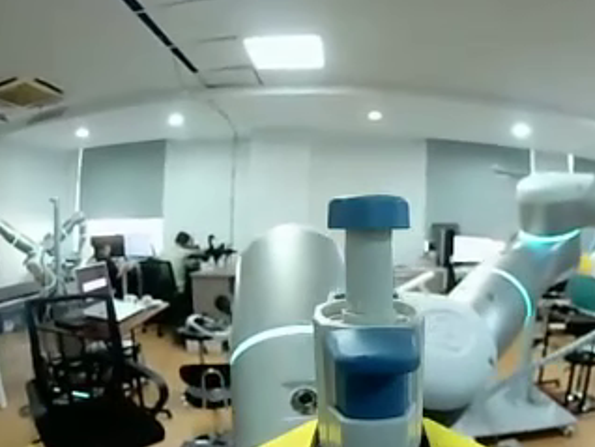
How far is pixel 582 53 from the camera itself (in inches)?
88.56

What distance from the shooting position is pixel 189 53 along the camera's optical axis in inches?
118.15

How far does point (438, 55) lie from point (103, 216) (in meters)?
5.077

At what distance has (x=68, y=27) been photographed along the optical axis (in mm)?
2212

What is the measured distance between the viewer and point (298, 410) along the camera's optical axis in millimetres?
202

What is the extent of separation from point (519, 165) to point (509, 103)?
194.9cm

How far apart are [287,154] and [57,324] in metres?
4.268

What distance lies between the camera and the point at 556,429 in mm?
1811

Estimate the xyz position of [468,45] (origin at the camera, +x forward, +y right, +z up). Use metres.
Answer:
(2.641, 1.240, 1.416)

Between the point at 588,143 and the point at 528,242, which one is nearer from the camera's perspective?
the point at 528,242

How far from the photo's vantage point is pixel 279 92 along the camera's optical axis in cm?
377.3

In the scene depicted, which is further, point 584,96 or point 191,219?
point 191,219

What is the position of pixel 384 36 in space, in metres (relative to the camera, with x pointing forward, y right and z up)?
(2.697, 0.590, 1.420)

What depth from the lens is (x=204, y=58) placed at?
3154 millimetres

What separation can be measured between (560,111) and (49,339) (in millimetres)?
4748

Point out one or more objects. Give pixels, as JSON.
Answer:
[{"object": "pipette", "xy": [367, 371]}]

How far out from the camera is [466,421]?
193.2 cm

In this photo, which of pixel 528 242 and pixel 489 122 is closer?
pixel 528 242
